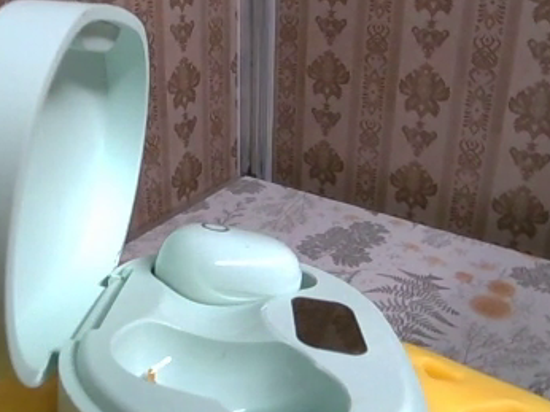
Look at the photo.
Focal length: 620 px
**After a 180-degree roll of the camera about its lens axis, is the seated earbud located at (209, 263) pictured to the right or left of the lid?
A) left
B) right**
A) left

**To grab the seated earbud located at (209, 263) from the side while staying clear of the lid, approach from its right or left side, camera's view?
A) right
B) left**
A) right

